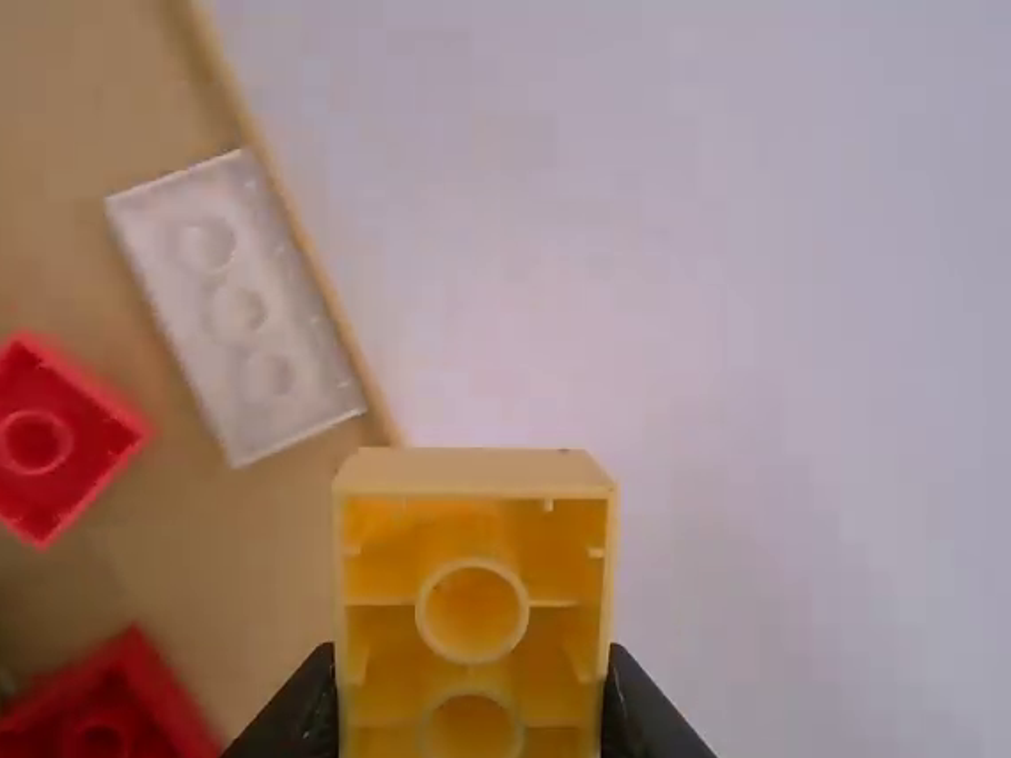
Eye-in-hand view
Q: distance between the yellow block at [472, 682] and the red brick at [31, 441]?
=> 0.108 m
Give your best guess for how wide the white brick at [235, 306] is.
=> 0.034 m
What's the real length of the white brick at [235, 306], longest dimension?
=> 0.064 m
How far is the yellow block from me, looking through this camera?
=> 0.082 m
